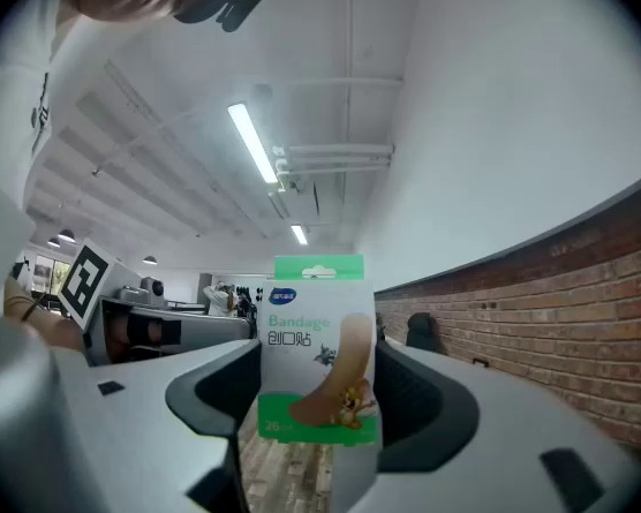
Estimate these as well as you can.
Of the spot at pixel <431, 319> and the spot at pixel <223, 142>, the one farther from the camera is the spot at pixel <223, 142>.
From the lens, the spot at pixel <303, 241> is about 4.98 meters away.
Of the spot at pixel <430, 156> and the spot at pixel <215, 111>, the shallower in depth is the spot at pixel <430, 156>.
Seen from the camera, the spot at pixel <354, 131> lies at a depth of 1.85 meters.
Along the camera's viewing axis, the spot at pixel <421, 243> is 1.27 meters out.
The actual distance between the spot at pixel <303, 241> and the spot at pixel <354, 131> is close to 3.44 meters.
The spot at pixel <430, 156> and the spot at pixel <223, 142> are 2.71 meters apart.
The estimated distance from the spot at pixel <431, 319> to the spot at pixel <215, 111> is 3.33 meters.
